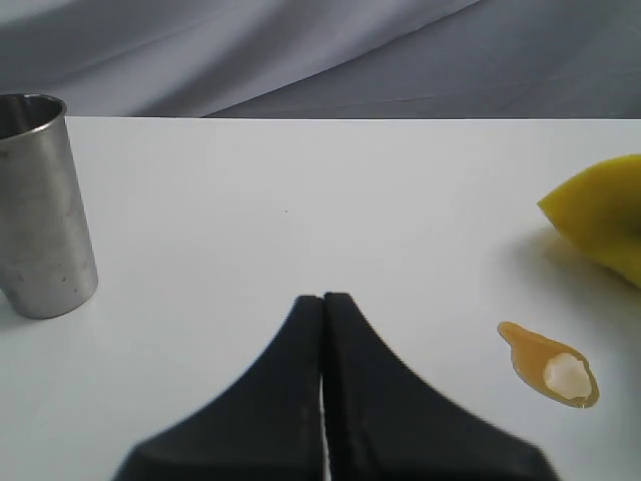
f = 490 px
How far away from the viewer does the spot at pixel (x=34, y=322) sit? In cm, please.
approximately 36.3 cm
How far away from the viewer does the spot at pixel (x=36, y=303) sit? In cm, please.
approximately 35.4 cm
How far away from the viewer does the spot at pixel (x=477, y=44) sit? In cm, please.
approximately 101.4 cm
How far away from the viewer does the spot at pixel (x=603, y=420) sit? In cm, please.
approximately 28.9 cm
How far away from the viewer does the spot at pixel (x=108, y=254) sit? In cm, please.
approximately 42.7 cm
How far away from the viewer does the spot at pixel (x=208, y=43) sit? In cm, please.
approximately 105.1 cm
